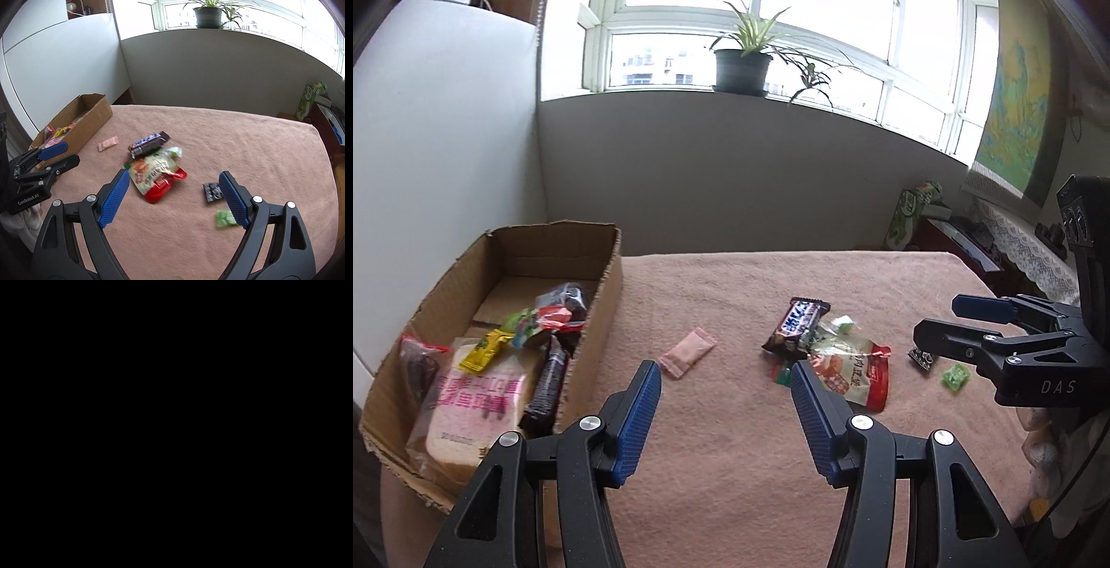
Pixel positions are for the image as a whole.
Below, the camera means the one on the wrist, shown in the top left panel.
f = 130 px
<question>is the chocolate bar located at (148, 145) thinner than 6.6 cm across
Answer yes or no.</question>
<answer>yes</answer>
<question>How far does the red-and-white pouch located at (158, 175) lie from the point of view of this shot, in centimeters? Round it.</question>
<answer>19</answer>
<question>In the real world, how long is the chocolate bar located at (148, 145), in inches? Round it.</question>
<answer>3</answer>
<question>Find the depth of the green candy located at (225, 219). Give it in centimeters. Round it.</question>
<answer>14</answer>
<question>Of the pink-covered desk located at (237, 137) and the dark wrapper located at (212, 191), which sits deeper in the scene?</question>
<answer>pink-covered desk</answer>
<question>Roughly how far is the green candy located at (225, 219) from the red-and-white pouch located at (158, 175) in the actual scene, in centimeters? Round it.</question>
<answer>11</answer>
